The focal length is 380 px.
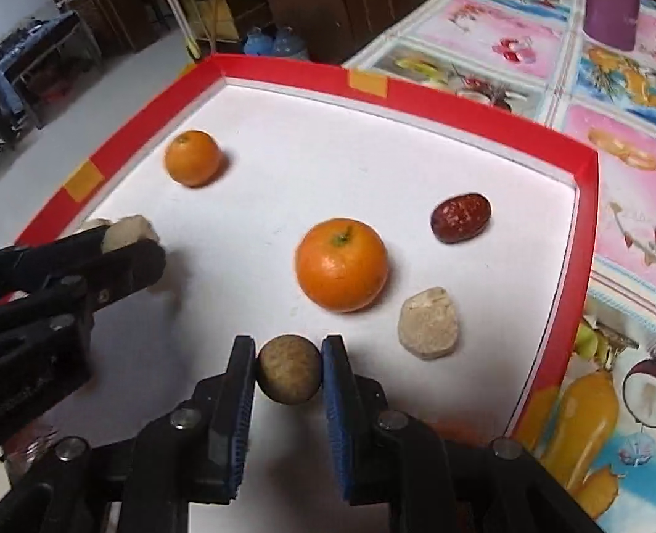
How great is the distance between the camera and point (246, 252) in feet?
0.57

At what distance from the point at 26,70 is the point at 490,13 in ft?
11.70

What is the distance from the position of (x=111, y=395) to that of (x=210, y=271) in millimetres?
75

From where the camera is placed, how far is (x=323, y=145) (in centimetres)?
20.7

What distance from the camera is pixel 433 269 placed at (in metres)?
0.16

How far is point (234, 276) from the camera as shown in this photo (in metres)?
0.17

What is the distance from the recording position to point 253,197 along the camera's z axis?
19.3 centimetres

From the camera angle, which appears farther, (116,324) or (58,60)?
(58,60)

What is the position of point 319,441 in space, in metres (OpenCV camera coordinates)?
(-0.002, 0.063, 0.126)

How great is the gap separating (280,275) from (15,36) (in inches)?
180.84

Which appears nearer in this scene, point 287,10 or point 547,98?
point 547,98

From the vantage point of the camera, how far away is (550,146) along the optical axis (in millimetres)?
165

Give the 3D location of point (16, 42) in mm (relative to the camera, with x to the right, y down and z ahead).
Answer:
(-2949, -2184, 2249)

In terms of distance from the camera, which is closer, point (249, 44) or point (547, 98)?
point (547, 98)

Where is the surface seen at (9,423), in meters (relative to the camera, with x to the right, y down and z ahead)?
(-0.070, 0.037, 0.057)

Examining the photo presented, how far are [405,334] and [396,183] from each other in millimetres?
84

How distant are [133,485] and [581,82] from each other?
0.35 m

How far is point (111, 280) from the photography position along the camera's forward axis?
0.386 ft

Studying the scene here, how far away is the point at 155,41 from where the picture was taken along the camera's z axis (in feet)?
9.70

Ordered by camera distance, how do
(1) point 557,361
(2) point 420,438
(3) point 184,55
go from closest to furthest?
(2) point 420,438
(1) point 557,361
(3) point 184,55

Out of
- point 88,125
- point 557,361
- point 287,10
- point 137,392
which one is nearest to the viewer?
point 557,361

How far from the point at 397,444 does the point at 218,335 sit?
0.10m

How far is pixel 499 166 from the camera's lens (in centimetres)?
18.5
